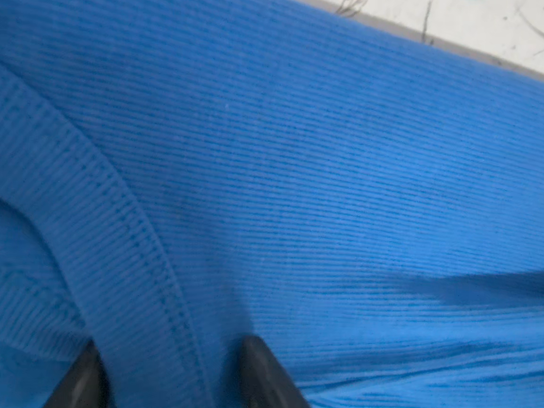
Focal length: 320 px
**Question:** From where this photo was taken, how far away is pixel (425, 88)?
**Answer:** The camera sees pixel (425, 88) at a depth of 10.7 cm.

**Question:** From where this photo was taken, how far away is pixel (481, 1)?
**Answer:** The camera sees pixel (481, 1) at a depth of 12.5 cm.

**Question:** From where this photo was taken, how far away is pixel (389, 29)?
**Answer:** The camera sees pixel (389, 29) at a depth of 11.2 cm.

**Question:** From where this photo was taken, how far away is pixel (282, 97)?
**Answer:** The camera sees pixel (282, 97) at a depth of 8.8 cm.

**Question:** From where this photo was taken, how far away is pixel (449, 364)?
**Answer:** The camera sees pixel (449, 364) at a depth of 14.0 cm.

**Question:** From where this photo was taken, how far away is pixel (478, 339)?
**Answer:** The camera sees pixel (478, 339) at a depth of 14.2 cm.

